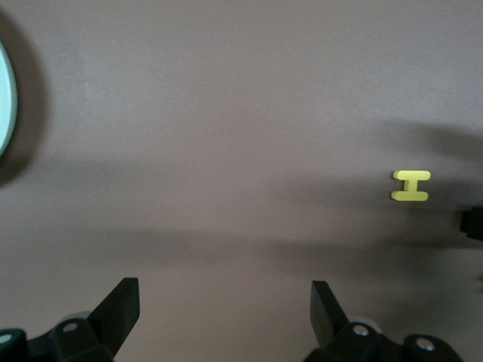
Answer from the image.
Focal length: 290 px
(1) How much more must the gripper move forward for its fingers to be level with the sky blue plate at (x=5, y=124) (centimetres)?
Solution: 9.8 cm
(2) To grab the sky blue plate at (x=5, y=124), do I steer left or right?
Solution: left
